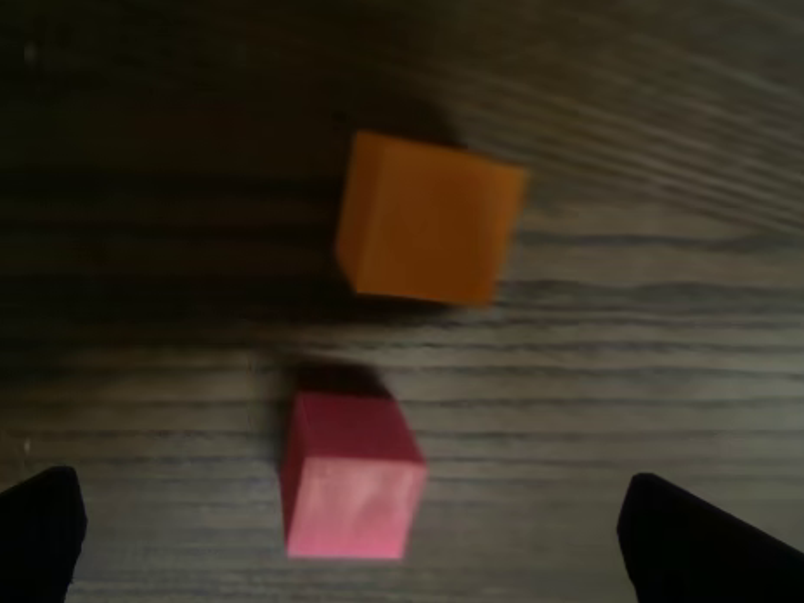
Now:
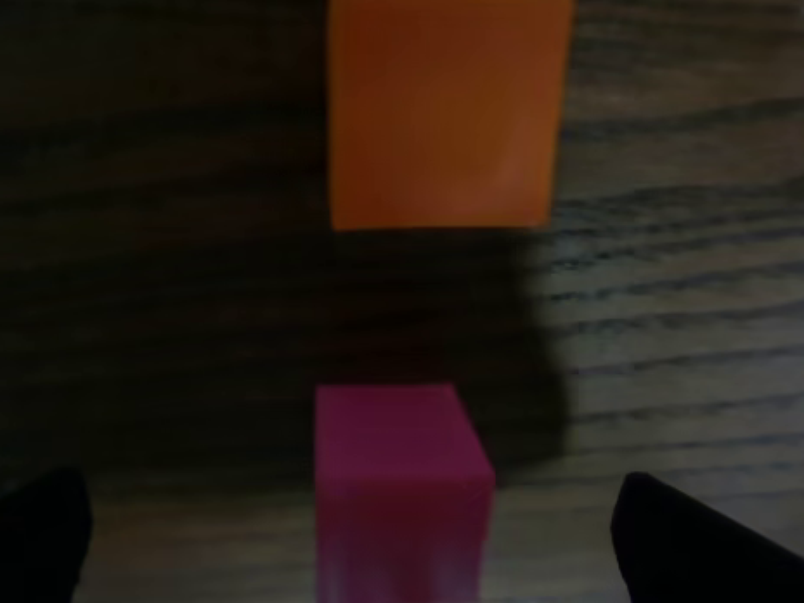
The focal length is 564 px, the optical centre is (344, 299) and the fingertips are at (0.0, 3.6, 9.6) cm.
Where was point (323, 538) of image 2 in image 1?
[298, 497]
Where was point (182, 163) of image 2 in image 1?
[228, 217]
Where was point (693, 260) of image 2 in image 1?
[570, 332]
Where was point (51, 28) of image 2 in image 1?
[153, 107]
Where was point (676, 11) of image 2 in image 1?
[580, 169]
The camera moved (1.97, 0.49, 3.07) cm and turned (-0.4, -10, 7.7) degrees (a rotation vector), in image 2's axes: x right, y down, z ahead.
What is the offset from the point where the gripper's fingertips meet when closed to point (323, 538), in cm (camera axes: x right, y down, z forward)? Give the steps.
In image 1: (298, 497)
Lens distortion: small
Without the rotation = (298, 497) rotated by (0.4, 10, -7.7) degrees = (423, 491)
Shift in x = 423 − 323 = 100 px
Pixels from centre = 423 − 344 = 79 px
Depth = (focal length × move right − pixels from centre × move ahead) ÷ shift = (564 × 1.97 − 79 × 3.07) ÷ 100 = (1111.08 − 242.53) ÷ 100 = 868.55 ÷ 100 = 8.7 cm
Right of the camera = (x − centre x) × depth ÷ focal length = (323 − 344) × 8.7 ÷ 564 = -0.3 cm
Down from the camera = (y − centre y) × depth ÷ focal length = (538 − 299) × 8.7 ÷ 564 = 3.7 cm
From the fingertips = (right, down, depth) − fingertips = (-0.3, 3.7, 8.7) − (0.0, 3.6, 9.6) = (-0.3, 0.1, -0.9) cm
Between the fingers? yes
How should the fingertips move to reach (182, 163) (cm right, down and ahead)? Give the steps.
In image 1: (228, 217)
Lens distortion: small
Without the rotation = (228, 217) rotated by (0.4, 10, -7.7) degrees = (318, 224)
Shift in x = 318 − 182 = 136 px
Pixels from centre = 318 − 344 = -26 px
Depth = (focal length × move right − pixels from centre × move ahead) ÷ shift = (564 × 1.97 − (-26) × 3.07) ÷ 136 = (1111.08 − (-79.82)) ÷ 136 = 1190.9 ÷ 136 = 8.8 cm
Right of the camera = (x − centre x) × depth ÷ focal length = (182 − 344) × 8.8 ÷ 564 = -2.5 cm
Down from the camera = (y − centre y) × depth ÷ focal length = (163 − 299) × 8.8 ÷ 564 = -2.1 cm
From the fingertips = (right, down, depth) − fingertips = (-2.5, -2.1, 8.8) − (0.0, 3.6, 9.6) = (-2.5, -5.7, -0.8) cm
Between the fingers? no
